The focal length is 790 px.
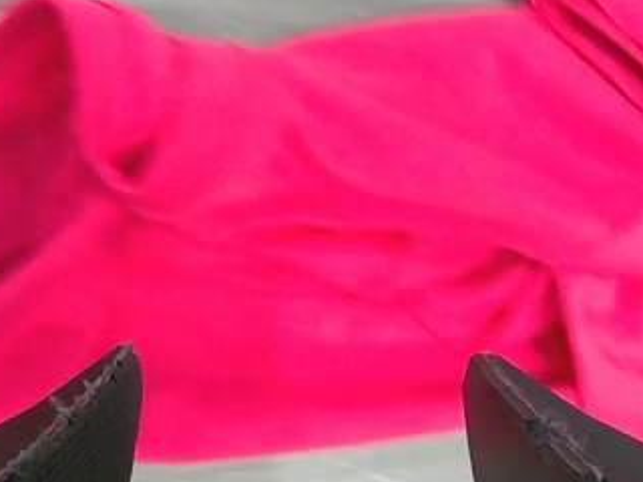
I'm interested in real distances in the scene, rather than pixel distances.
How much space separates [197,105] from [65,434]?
0.427ft

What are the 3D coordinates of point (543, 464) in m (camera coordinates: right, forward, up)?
(0.029, 0.101, -0.029)

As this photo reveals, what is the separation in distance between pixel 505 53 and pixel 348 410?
0.444 feet

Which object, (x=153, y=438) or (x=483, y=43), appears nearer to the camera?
(x=153, y=438)

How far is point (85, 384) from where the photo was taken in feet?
0.406

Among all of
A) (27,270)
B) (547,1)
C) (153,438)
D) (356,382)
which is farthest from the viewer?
(547,1)

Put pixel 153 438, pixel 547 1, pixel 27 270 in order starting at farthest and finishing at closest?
pixel 547 1, pixel 153 438, pixel 27 270

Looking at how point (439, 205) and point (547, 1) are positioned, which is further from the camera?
point (547, 1)

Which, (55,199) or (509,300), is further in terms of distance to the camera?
(509,300)

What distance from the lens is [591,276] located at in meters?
0.274

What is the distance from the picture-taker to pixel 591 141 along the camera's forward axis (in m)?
0.277

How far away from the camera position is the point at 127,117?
0.686 ft

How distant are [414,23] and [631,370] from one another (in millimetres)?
146

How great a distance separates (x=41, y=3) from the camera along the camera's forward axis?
0.693ft

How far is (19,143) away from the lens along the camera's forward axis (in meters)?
0.225

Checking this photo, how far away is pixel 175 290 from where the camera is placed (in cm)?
24.4

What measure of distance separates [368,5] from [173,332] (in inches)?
5.43

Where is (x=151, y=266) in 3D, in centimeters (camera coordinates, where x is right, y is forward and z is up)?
(-5.1, 24.0, -0.8)

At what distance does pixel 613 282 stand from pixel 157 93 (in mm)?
169

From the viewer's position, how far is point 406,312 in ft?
0.884

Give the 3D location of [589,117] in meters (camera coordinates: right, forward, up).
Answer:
(0.094, 0.278, 0.043)

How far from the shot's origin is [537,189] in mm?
262

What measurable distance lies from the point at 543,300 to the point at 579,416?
0.173 metres
